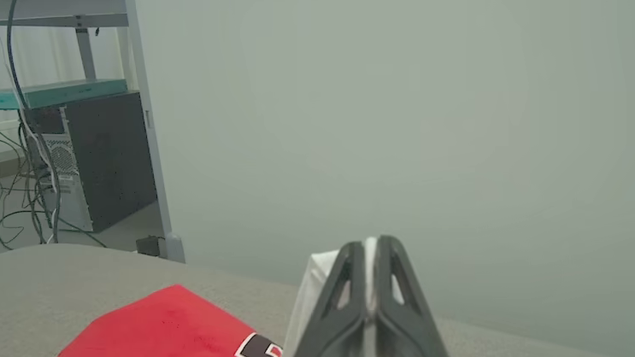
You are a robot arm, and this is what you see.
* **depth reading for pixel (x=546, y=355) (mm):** 340
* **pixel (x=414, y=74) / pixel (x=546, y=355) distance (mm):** 379
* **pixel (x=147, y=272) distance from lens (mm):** 520
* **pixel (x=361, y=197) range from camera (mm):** 663
